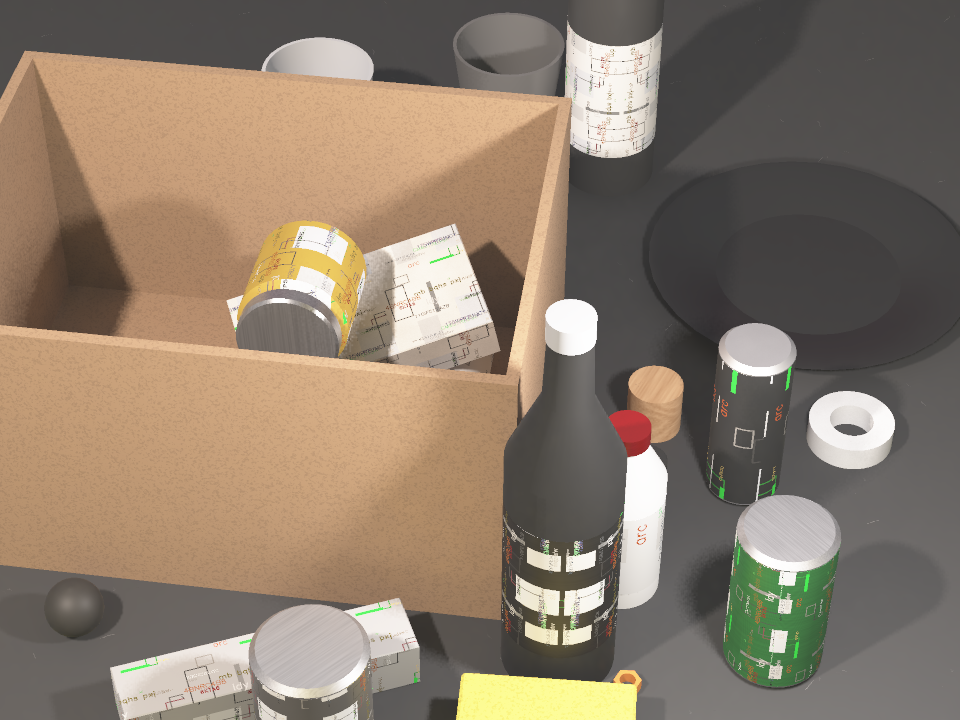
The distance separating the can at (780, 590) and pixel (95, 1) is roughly 1.0 m.
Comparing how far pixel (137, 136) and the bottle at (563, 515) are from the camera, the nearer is the bottle at (563, 515).
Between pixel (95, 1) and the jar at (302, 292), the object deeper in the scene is pixel (95, 1).
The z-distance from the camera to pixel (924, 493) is 1.6 m.
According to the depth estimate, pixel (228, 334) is 1.7 m from the camera.
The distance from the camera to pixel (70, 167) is 1.7 m.
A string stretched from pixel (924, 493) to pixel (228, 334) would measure 0.5 m.
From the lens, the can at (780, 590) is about 1.4 m away.
